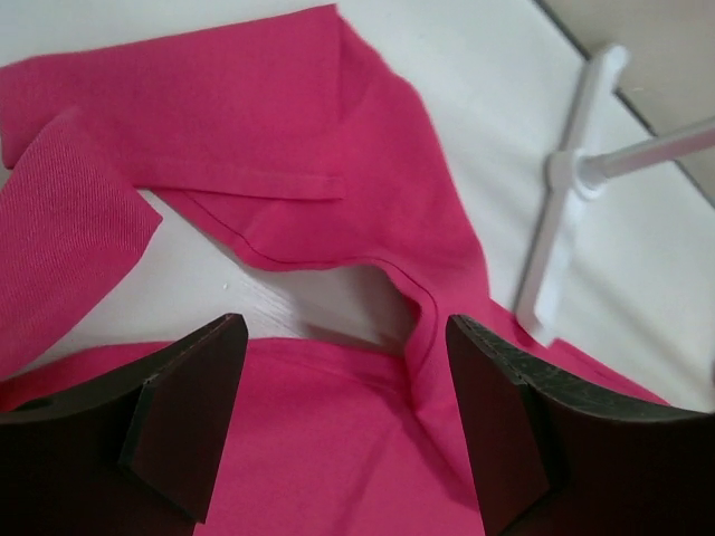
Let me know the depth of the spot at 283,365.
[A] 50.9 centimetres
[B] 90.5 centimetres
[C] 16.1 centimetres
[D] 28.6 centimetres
D
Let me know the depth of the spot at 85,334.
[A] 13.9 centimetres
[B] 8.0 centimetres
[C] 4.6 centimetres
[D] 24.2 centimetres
D
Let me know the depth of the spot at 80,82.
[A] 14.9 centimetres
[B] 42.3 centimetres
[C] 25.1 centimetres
C
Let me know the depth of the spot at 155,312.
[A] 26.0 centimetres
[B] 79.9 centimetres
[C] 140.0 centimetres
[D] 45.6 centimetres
A
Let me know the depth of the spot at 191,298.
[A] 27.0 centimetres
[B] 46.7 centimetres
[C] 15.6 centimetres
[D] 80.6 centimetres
A
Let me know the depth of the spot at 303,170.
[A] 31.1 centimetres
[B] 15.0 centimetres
A
